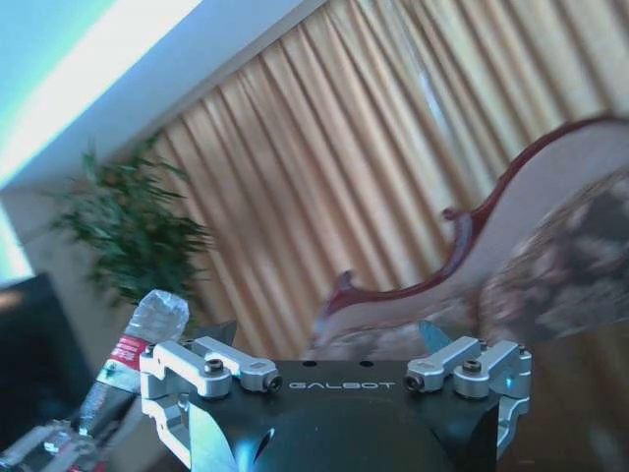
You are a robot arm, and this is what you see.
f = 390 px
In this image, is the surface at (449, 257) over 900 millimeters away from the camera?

Yes.

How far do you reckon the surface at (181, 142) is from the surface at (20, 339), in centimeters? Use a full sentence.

The surface at (181, 142) and the surface at (20, 339) sit about 158.4 centimeters from each other.

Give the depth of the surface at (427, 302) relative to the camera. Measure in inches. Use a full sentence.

The surface at (427, 302) has a depth from the camera of 65.6 inches.

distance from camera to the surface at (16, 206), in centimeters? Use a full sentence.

Along the camera's viewing axis, the surface at (16, 206) is 250.8 centimeters out.

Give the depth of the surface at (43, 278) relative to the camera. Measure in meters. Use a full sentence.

Looking through the camera, the surface at (43, 278) is about 2.240 meters away.

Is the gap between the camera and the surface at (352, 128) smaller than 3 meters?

Yes.

